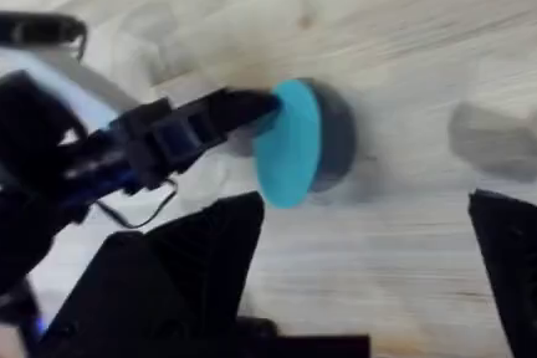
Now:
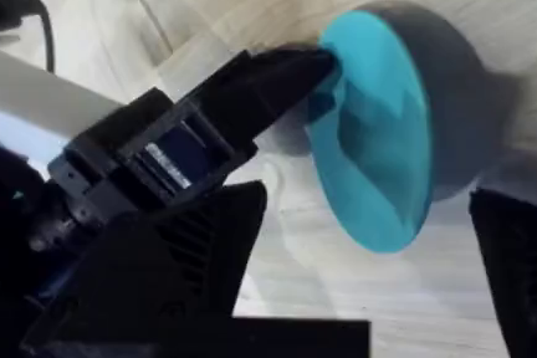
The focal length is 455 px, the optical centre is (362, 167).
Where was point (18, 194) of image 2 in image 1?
[65, 141]
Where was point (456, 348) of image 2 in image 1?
[321, 298]
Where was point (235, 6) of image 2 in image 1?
[225, 62]
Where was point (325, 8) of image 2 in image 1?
[278, 74]
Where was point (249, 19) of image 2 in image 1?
[231, 70]
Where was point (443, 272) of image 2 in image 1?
[319, 240]
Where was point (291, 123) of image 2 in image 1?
[243, 136]
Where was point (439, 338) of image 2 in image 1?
[311, 291]
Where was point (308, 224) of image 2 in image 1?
hidden
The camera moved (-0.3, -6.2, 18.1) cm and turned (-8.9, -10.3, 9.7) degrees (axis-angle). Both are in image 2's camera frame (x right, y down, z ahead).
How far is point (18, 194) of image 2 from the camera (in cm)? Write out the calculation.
Same point in image 1: (65, 141)
Lens distortion: small
Without the rotation = (65, 141) rotated by (8.9, 10.3, -9.7) degrees = (162, 115)
Shift in x = 162 − 18 = 144 px
Pixels from centre = 162 − 362 = -200 px
Depth = (focal length × move right − pixels from centre × move ahead) ÷ shift = (455 × (-0.3) − (-200) × 18.1) ÷ 144 = (-136.5 − (-3620)) ÷ 144 = 3483.5 ÷ 144 = 24.2 cm
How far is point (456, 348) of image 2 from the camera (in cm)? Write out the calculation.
Same point in image 1: (321, 298)
Lens distortion: small
Without the rotation = (321, 298) rotated by (8.9, 10.3, -9.7) degrees = (419, 223)
Shift in y = 223 − 348 = -125 px
Pixels from centre = 223 − 167 = 56 px
Depth = (focal length × move down − pixels from centre × move ahead) ÷ shift = (455 × (-6.2) − 56 × 18.1) ÷ (-125) = (-2821 − 1013.6) ÷ (-125) = -3834.6 ÷ (-125) = 30.7 cm
